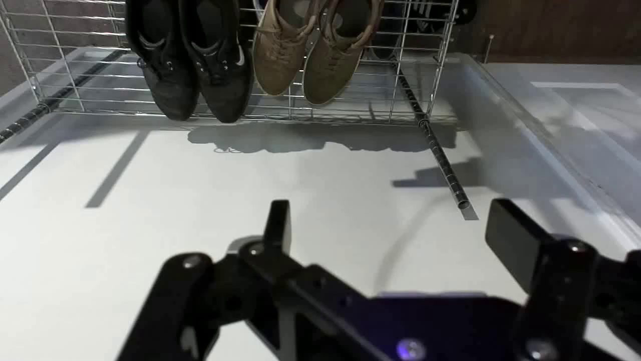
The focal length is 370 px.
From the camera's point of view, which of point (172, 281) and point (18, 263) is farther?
point (18, 263)

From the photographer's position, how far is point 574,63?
1384 millimetres

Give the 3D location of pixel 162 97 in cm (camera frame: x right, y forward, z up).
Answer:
(-33.8, 77.5, 17.8)

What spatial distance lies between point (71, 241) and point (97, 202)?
0.098 meters

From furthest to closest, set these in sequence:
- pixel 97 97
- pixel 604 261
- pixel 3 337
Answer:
1. pixel 97 97
2. pixel 3 337
3. pixel 604 261

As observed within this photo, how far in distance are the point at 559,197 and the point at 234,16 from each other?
72.9cm

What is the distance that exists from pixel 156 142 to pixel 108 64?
1.748ft

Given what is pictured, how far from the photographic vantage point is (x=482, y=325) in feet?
0.283

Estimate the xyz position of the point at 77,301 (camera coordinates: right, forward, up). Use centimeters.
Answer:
(-34.8, 52.2, -17.0)

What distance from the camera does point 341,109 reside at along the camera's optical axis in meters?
1.019

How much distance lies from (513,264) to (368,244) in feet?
1.586

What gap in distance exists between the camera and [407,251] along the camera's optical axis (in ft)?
2.000

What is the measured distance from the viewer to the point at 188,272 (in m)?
0.104

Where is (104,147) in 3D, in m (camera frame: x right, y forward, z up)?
(-0.495, 0.835, 0.078)

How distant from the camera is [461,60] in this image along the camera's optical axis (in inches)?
52.87

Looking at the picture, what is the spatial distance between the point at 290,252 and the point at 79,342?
30.4 centimetres

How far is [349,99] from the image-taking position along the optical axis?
1.066 meters

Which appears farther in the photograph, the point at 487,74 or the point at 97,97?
the point at 487,74

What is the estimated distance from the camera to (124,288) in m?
0.541

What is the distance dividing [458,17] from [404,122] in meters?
0.608

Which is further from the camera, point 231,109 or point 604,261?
point 231,109

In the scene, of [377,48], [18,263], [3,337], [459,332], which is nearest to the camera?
[459,332]

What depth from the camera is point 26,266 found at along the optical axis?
56.7cm
